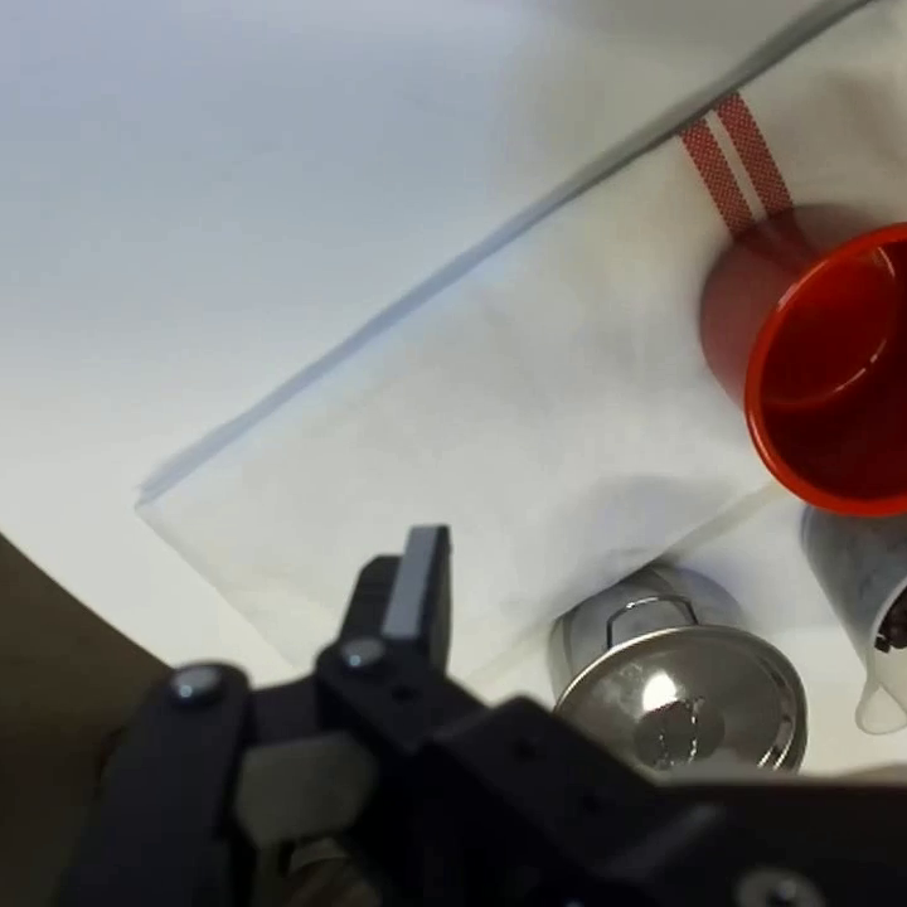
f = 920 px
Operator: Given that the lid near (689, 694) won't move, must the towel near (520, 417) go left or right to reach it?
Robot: right
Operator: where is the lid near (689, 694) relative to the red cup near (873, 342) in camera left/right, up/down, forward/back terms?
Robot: left: 6.8 cm, down: 13.6 cm, forward: 0.8 cm
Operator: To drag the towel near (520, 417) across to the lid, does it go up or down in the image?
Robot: down
